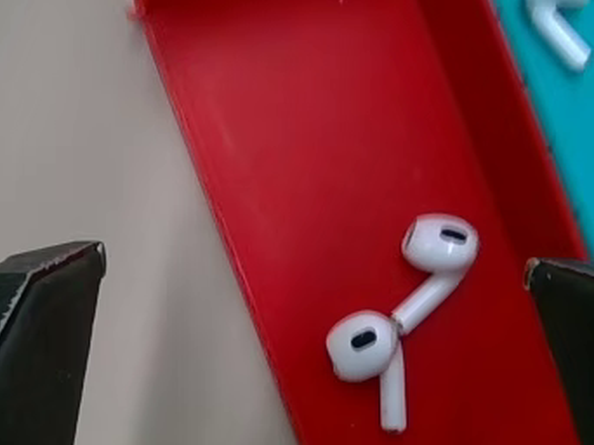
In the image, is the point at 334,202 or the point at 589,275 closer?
the point at 589,275

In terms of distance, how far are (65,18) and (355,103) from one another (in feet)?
0.26

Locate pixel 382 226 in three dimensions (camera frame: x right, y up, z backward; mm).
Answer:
(23, -1, -185)

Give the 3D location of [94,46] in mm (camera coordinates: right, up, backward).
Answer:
(-51, 44, -171)

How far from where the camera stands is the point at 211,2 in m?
0.18

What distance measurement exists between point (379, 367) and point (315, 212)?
43 mm

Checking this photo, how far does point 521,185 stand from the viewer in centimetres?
18.0

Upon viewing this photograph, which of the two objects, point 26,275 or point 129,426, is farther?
point 129,426

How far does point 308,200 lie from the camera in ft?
0.60

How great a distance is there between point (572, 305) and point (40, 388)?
0.222 ft

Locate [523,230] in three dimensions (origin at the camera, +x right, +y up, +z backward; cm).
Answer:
(6.0, -0.2, -18.4)

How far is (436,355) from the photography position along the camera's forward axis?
181 millimetres

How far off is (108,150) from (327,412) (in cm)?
8.6

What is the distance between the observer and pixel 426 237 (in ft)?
0.59

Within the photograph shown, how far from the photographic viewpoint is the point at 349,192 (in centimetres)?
18.5

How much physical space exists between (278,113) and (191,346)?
0.213 ft

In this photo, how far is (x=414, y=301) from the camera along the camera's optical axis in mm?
178

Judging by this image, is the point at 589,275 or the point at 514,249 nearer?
the point at 589,275

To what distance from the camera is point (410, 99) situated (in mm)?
191

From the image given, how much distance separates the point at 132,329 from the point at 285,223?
0.05 metres

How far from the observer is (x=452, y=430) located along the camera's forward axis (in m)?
0.18
